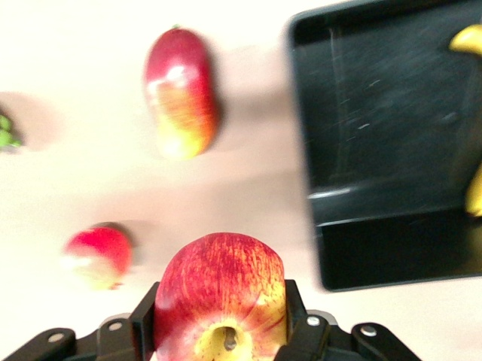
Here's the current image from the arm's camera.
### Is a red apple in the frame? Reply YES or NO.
YES

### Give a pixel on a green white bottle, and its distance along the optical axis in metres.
No green white bottle in this image

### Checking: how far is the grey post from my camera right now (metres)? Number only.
Not in view

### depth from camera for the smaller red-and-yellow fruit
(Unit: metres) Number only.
0.335

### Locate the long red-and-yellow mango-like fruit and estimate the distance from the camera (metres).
x=181, y=94, 0.250 m

